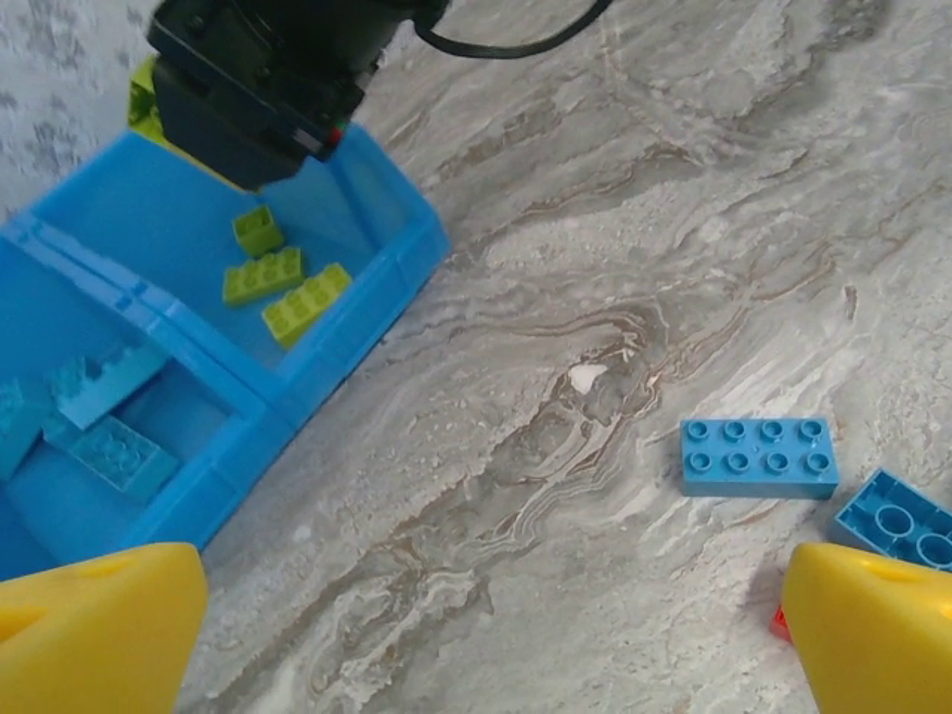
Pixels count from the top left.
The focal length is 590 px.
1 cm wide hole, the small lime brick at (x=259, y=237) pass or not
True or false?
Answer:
false
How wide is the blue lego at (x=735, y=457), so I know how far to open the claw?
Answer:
3.5 cm
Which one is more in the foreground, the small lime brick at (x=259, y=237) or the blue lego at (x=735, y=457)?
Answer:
Closer: the blue lego
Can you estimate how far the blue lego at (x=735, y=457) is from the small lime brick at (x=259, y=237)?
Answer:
Roughly 37.5 cm in a straight line.
